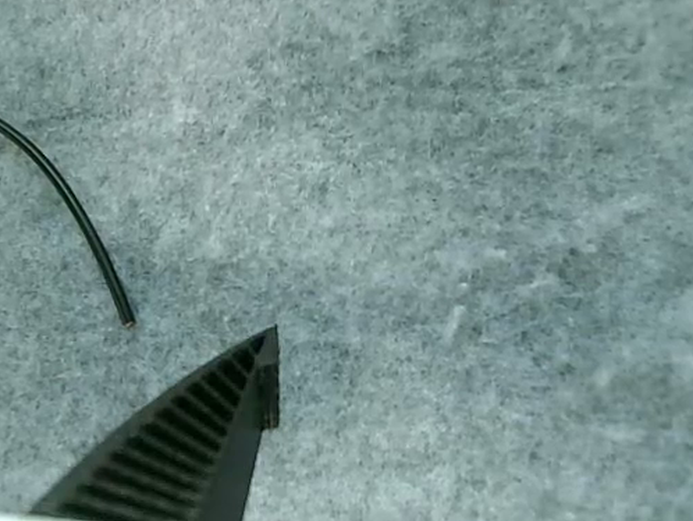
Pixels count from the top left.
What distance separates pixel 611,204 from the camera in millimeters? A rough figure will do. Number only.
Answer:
151
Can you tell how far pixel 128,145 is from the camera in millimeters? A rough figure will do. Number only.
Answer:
172
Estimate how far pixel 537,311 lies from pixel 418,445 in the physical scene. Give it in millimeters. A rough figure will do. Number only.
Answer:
43
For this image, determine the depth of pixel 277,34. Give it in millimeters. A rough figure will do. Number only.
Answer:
168
